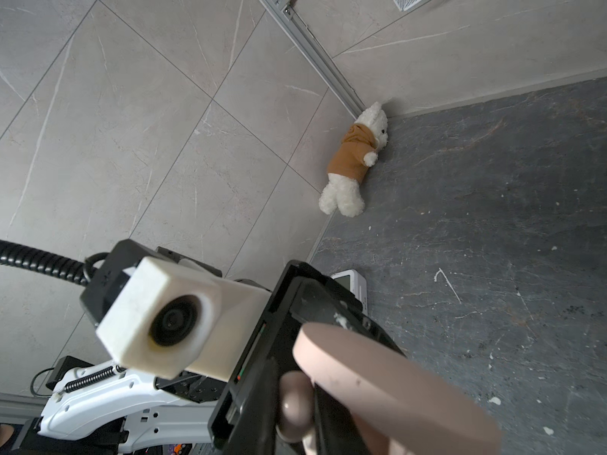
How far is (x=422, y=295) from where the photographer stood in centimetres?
47.8

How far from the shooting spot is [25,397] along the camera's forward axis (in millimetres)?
513

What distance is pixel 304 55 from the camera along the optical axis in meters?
0.73

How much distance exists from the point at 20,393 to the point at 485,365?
873 mm

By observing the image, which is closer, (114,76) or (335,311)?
(335,311)

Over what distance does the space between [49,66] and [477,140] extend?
84.6 centimetres

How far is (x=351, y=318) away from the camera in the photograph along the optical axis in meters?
0.12

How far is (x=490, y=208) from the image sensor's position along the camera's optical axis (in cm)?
46.2

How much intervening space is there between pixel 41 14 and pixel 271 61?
0.46 meters

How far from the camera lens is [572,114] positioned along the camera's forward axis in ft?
1.44

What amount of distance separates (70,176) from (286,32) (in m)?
0.61

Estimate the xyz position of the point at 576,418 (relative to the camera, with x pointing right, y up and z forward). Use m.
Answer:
(0.306, -0.200, 0.294)

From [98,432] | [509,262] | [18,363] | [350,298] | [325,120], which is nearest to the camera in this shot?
[350,298]

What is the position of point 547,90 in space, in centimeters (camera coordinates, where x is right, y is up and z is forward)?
(45.1, 23.8, 48.7)

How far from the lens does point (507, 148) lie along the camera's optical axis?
0.49 m

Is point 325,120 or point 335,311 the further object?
point 325,120

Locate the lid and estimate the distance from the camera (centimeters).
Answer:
[390, 389], 6.3 centimeters

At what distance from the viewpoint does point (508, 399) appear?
1.109 ft
